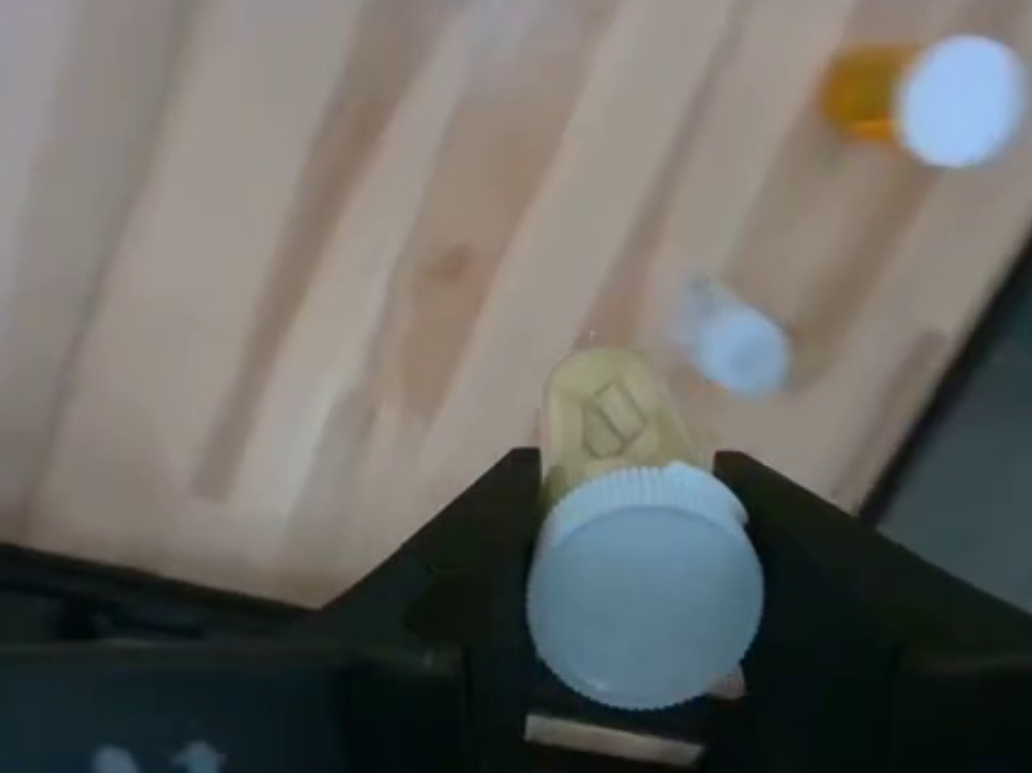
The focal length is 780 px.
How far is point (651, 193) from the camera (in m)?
0.33
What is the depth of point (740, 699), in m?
0.45
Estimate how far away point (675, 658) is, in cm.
8.3
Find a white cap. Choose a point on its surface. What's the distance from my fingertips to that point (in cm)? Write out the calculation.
Where the fingertips would meet: pixel (630, 484), depth ≈ 11.0 cm
White cap: pixel (644, 591), depth ≈ 8.2 cm
Ahead = object depth - fingertip depth = 8.2 - 11.0 = -2.8 cm
Right of the fingertips ≈ -0.1 cm
Down from the fingertips ≈ 0.7 cm
Total distance = √(ahead² + right² + down²) = √((-2.8)² + (-0.1)² + 0.7²) = 2.9 cm
